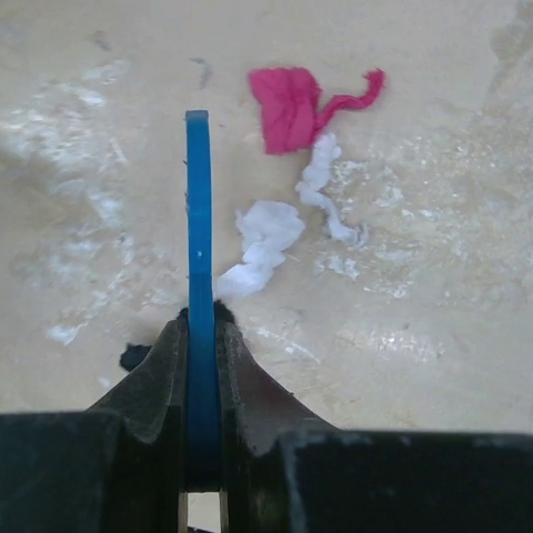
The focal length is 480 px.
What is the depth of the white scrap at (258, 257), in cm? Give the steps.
True span ≈ 6.6 cm
Opposite edges: (248, 295), (275, 201)
Span in pixels = √((275 − 248)² + (295 − 201)²) = 98 px
Depth = focal length × true span / span in pixels = 480 × 6.6 / 98 = 32.3 cm
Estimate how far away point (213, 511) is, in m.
0.372
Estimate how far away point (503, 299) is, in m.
0.306
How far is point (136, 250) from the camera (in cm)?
33.6
